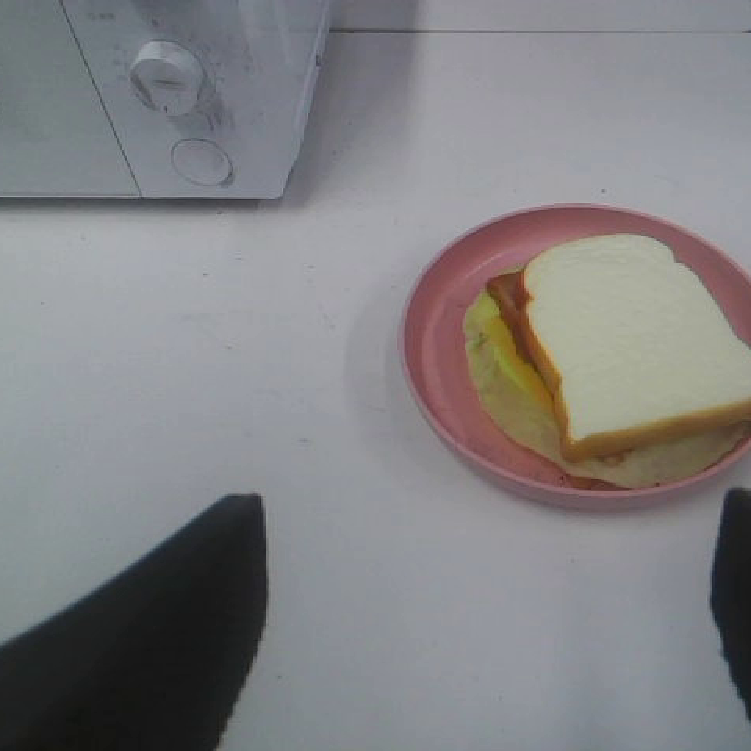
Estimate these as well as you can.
**Question:** I want to point straight at the microwave @ (x=124, y=97). In my camera view, up or down?
**Answer:** up

**Question:** Side of the round button @ (x=201, y=160) with respect to the end effector: left or right?
**Answer:** left

**Question:** How far are the fingers' ends from the sandwich @ (x=607, y=360)? Round it.
**Answer:** 28cm

**Question:** Looking at this frame, how far are the fingertips from the round pink plate @ (x=503, y=243)? Round it.
**Answer:** 38cm

